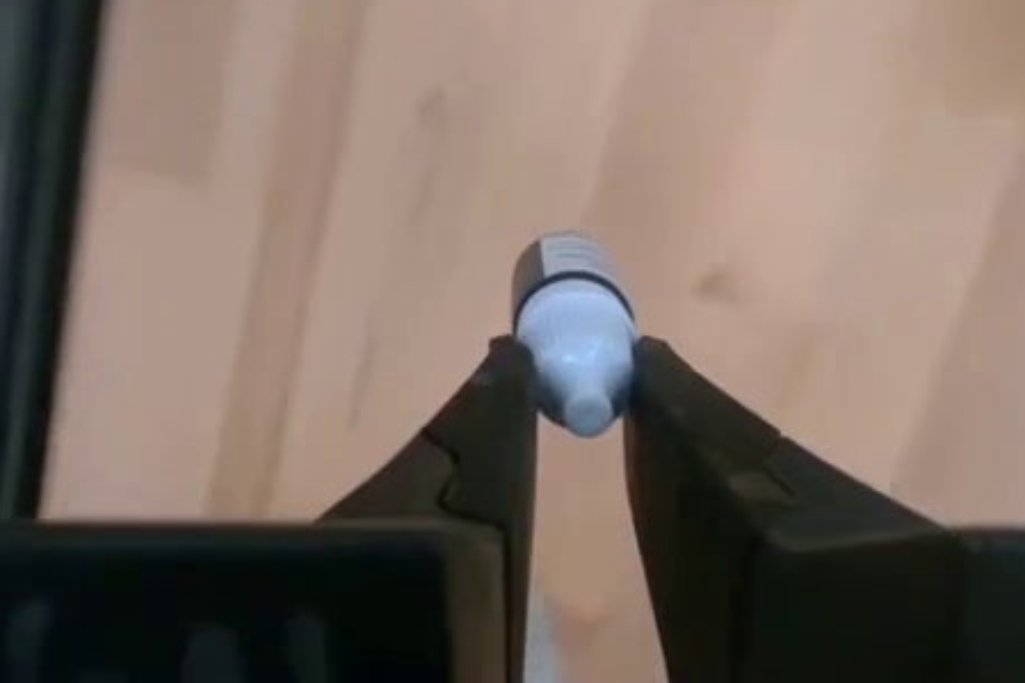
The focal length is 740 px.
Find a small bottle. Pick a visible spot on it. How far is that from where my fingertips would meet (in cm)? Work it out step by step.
Where the fingertips would meet: pixel (577, 398), depth ≈ 10.9 cm
Small bottle: pixel (574, 336), depth ≈ 9.9 cm
Forward = object depth - fingertip depth = 9.9 - 10.9 = -1.0 cm
Right of the fingertips ≈ -0.1 cm
Down from the fingertips ≈ -1.0 cm
Straight-line distance = √(forward² + right² + down²) = √((-1.0)² + (-0.1)² + (-1.0)²) = 1.4 cm
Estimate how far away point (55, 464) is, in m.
0.30
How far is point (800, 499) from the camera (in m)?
0.06
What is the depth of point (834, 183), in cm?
26.1
